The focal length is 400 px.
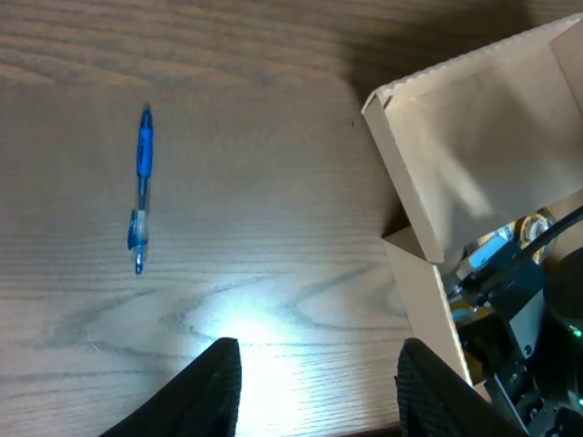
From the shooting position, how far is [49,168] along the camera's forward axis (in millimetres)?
338

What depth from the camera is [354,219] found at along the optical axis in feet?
1.314

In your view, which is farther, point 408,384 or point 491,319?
point 491,319

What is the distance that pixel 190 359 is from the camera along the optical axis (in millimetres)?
389

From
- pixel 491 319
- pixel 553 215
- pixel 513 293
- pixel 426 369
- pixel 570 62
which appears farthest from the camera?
pixel 553 215

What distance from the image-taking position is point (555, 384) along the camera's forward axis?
0.830 ft

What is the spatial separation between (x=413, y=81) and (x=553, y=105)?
15.7 centimetres

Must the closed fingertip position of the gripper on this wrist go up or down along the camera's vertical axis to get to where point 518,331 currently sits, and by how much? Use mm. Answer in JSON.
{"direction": "down", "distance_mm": 46}

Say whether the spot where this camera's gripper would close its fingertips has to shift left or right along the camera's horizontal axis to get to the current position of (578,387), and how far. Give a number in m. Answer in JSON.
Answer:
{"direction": "right", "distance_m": 0.178}

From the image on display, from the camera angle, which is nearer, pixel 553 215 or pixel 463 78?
pixel 463 78

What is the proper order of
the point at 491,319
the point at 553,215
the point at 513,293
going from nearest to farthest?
the point at 513,293 < the point at 491,319 < the point at 553,215

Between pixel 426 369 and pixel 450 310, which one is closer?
pixel 426 369

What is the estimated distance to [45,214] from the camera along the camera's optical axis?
343 mm

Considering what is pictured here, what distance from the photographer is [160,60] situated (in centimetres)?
34.2

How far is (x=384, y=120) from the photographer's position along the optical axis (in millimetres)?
320

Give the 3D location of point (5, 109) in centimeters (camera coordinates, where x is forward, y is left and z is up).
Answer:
(32.5, 22.6, 8.6)

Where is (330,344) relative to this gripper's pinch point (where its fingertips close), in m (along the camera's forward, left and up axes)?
(0.322, -0.038, -0.100)

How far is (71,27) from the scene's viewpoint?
32.5cm

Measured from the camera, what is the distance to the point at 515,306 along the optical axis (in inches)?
10.60

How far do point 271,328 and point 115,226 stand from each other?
176 millimetres

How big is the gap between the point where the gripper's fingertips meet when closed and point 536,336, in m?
0.251

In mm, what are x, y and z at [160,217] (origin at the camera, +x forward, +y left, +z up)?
(362, 116, 1)

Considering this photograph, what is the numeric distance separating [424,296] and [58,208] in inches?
13.04

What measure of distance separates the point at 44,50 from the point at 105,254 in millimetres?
172

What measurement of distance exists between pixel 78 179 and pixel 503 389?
371 millimetres

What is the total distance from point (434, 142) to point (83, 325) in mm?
349

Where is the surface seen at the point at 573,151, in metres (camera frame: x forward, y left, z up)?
(0.349, -0.264, 0.063)
